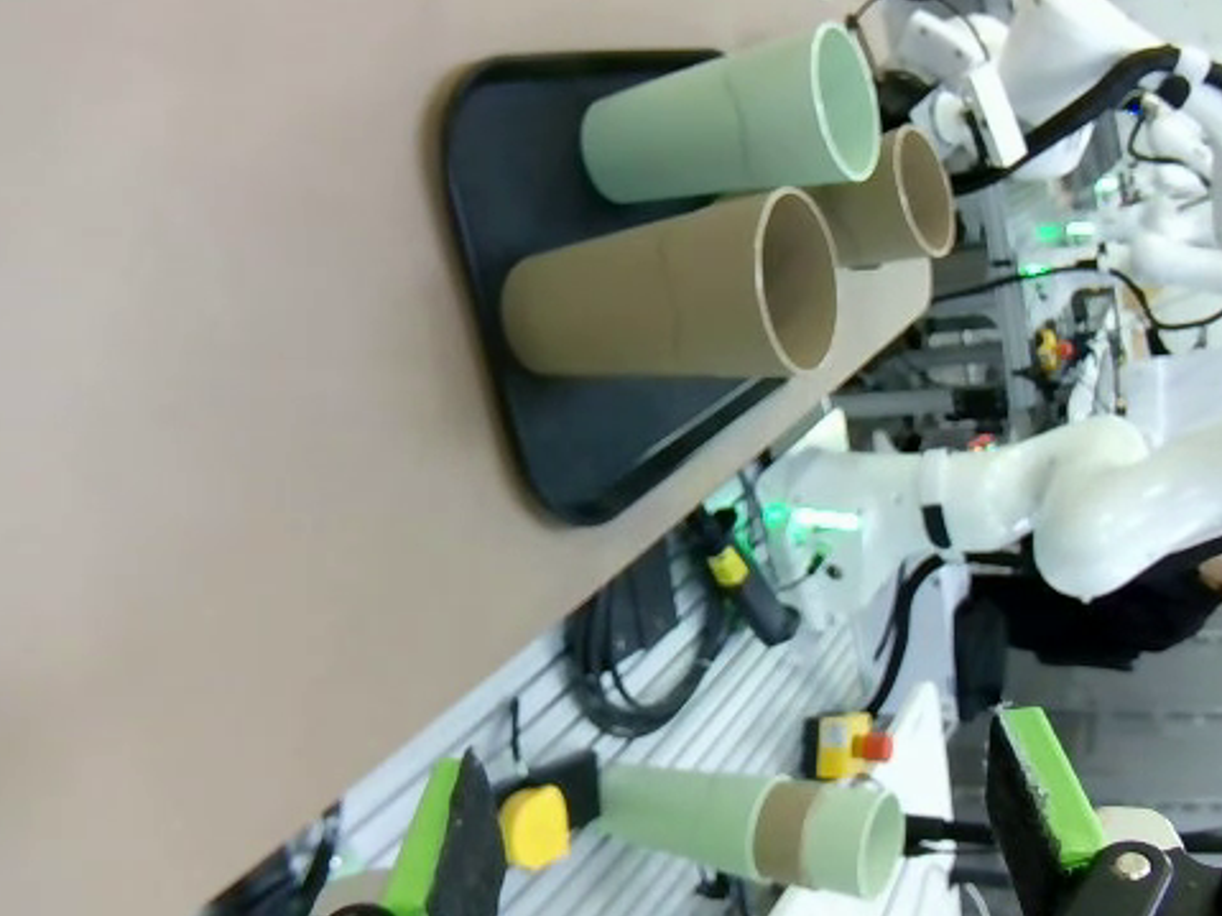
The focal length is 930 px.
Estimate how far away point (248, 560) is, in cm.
34.6
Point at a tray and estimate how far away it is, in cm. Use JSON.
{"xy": [595, 440], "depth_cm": 53.8}
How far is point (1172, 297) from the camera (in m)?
2.191
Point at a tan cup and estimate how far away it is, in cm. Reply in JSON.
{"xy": [720, 289], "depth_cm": 39.3}
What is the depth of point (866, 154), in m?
0.506
